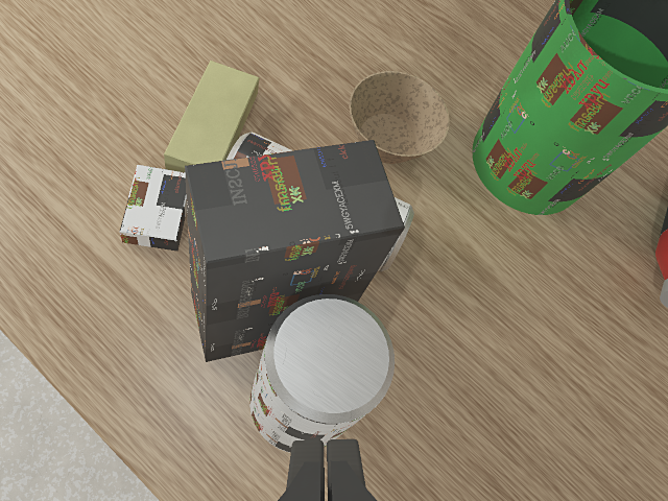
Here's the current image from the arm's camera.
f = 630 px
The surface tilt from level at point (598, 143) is 89°.
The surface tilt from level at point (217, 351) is 90°.
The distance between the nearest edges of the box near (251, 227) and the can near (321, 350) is 0.8 centimeters.
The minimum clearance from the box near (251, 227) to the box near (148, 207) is 3.3 centimeters.
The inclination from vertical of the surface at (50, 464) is 90°.
